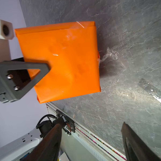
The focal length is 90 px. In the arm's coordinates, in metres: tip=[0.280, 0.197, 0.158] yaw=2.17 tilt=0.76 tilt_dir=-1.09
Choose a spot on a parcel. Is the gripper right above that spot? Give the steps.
Parcel: pixel (65, 62)
Spot straight below the gripper: (137, 82)
Error right in the image ≈ -0.110 m
Error up in the image ≈ 0.040 m
Image right, in the arm's axes = (cos(yaw), sin(yaw)) = (cos(2.17), sin(2.17)) = (-0.564, 0.826)
Image up, in the arm's axes = (-sin(yaw), cos(yaw)) = (-0.826, -0.564)
Move = error right × image right + error up × image up = -0.110 × (-0.564, 0.826) + 0.040 × (-0.826, -0.564) = (0.029, -0.113) m
Target = tip + move = (0.280, 0.197) + (0.029, -0.113) = (0.309, 0.084) m
Length of the move = √(0.029² + (-0.113)²) = 0.117 m
Lined up (within 0.02 m)? 0.117 ≥ 0.02, so no
